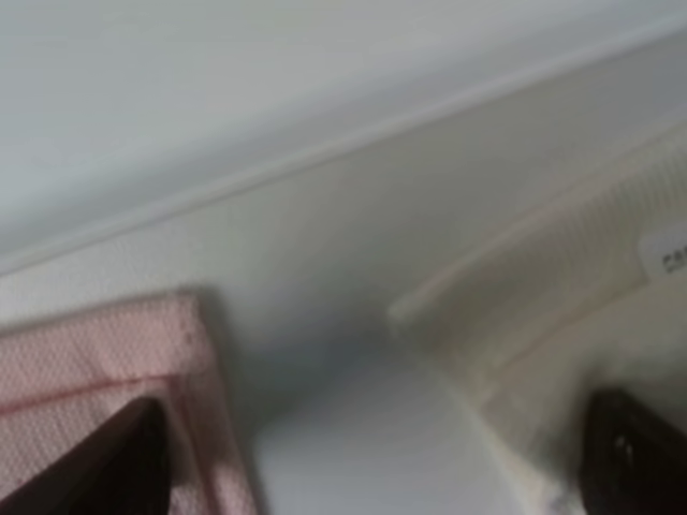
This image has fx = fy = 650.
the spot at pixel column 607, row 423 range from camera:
9.8 centimetres.
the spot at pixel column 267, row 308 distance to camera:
11.4 centimetres.
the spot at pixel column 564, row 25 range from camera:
10.4 centimetres.
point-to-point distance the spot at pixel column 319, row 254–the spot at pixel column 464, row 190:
2.7 centimetres.
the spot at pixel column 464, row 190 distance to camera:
11.0 centimetres.
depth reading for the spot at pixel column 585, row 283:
11.2 centimetres.
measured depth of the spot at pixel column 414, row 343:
11.6 centimetres.
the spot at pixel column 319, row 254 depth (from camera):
11.2 centimetres.
